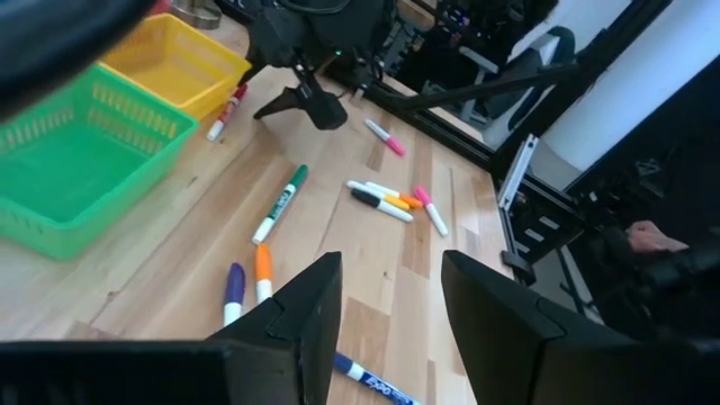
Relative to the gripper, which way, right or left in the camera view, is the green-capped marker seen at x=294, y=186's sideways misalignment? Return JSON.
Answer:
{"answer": "left"}
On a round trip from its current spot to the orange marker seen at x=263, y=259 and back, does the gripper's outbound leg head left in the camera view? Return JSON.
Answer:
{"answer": "yes"}
